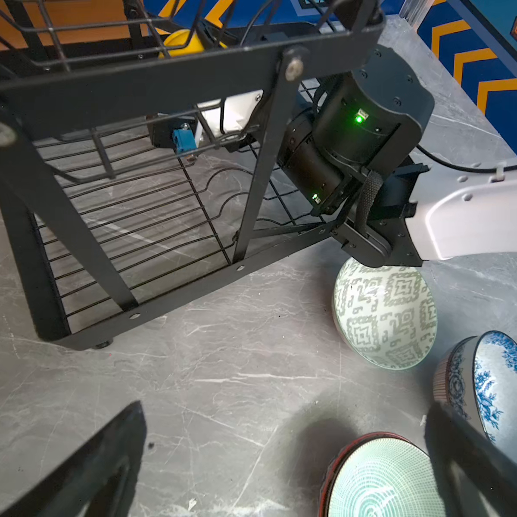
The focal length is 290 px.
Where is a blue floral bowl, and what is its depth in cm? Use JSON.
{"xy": [486, 363], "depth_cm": 32.7}
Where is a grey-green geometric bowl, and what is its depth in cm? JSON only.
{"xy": [382, 298], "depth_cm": 35.7}
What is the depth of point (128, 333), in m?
0.282
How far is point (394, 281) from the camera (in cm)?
35.0
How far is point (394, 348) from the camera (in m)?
0.323
